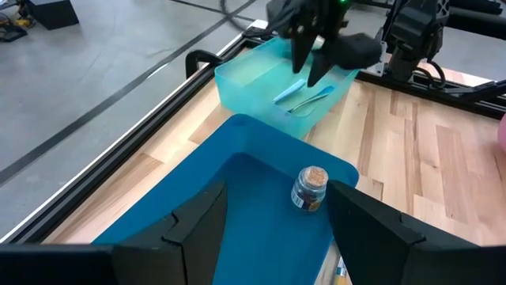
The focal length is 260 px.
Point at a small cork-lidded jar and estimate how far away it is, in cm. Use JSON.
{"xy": [308, 188], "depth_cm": 30.7}
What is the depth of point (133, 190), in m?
0.344
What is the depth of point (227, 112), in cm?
46.9
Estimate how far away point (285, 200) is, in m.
0.351
